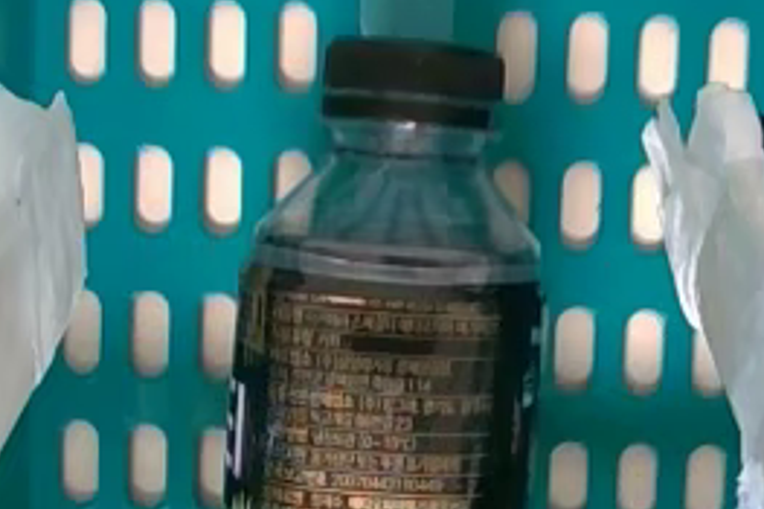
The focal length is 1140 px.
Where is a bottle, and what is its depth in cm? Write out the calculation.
Location: (393, 303)
Edges: (228, 426), (529, 454)
Span in pixels = sqrt((529 - 228)^2 + (454 - 426)^2) = 302 px
Real span ≈ 6.0 cm
Depth = focal length * real span / span in pixels = 1140 * 6.0 / 302 = 22.6 cm
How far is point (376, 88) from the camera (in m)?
0.23
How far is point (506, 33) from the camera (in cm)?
28.1
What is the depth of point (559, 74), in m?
0.28
